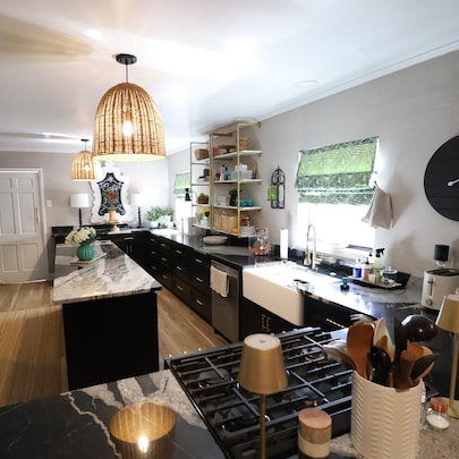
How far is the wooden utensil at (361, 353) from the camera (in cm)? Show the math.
Endpoints: (365, 322), (360, 376)
Actual size ≈ 13.6 cm
Size in the image = √((365 − 360)² + (376 − 322)²) = 54 px
Focal length ≈ 340 px
Distance = focal length × actual size / size in the image = 340 × 13.6 / 54 = 85.6 cm
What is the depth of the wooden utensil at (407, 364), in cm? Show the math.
Endpoints: (415, 343), (400, 389)
Actual size ≈ 11.7 cm
Size in the image = √((415 − 400)² + (389 − 343)²) = 48 px
Distance = focal length × actual size / size in the image = 340 × 11.7 / 48 = 82.9 cm
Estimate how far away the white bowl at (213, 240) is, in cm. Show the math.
Endpoints: (202, 240), (227, 240)
Actual size ≈ 33.0 cm
Size in the image = 227 − 202 = 25 px
Distance = focal length × actual size / size in the image = 340 × 33.0 / 25 = 448.8 cm
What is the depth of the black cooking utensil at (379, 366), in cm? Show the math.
Endpoints: (382, 348), (377, 384)
Actual size ≈ 8.8 cm
Size in the image = √((382 − 377)² + (384 − 348)²) = 36 px
Distance = focal length × actual size / size in the image = 340 × 8.8 / 36 = 83.1 cm
